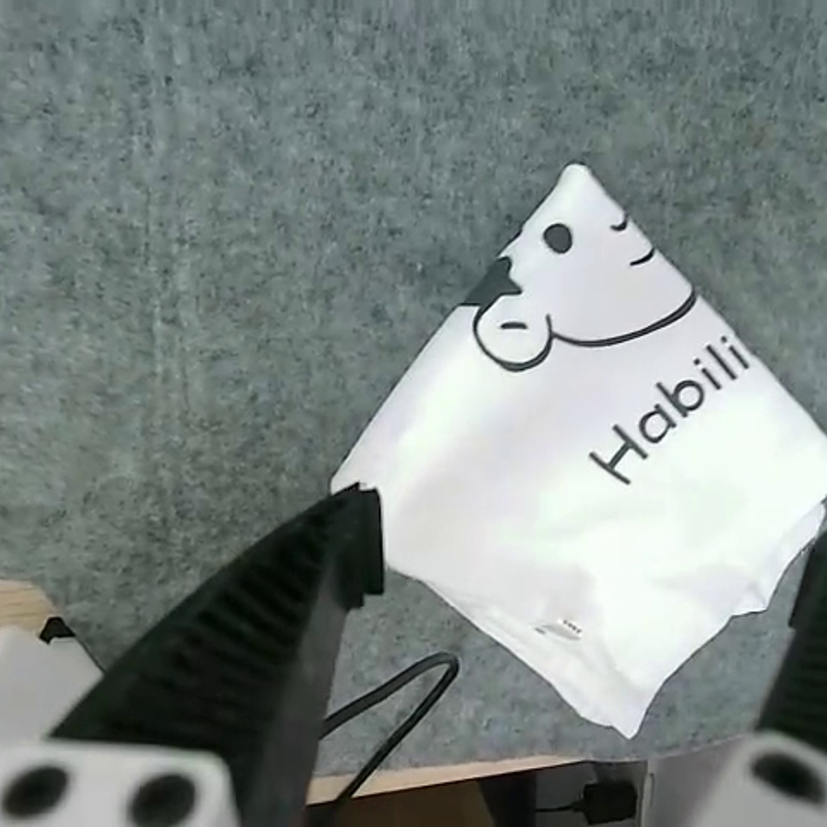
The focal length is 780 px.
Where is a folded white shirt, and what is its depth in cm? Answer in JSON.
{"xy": [652, 517], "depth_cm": 29.3}
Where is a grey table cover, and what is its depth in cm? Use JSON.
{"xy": [150, 209], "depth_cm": 24.9}
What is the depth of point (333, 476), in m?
0.279
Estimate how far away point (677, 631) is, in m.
0.300
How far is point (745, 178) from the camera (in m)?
0.294
